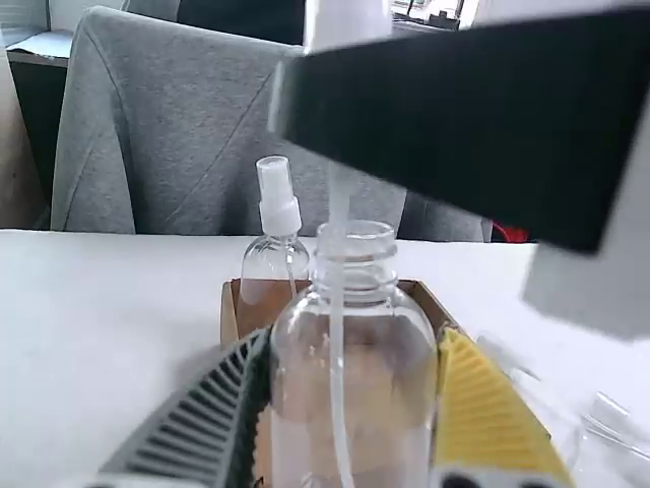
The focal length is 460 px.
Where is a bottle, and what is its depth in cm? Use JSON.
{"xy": [389, 341], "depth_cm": 10.7}
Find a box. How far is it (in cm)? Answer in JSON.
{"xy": [236, 329], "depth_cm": 27.0}
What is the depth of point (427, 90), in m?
0.06
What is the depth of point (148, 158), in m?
0.48
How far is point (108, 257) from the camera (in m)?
0.41
